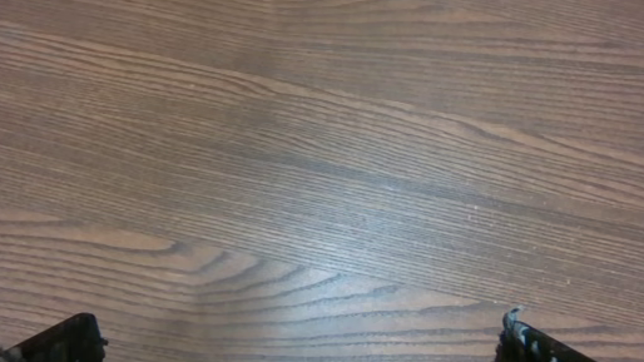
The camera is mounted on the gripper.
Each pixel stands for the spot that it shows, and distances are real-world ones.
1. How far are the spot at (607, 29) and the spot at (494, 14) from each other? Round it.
5 inches
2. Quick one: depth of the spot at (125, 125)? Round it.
14 inches
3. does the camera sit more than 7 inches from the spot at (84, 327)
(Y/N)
N
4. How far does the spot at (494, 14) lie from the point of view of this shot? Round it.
17 inches
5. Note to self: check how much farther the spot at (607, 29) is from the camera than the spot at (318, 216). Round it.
4 inches
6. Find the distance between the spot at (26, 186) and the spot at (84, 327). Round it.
12 inches
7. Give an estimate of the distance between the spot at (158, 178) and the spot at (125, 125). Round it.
2 inches
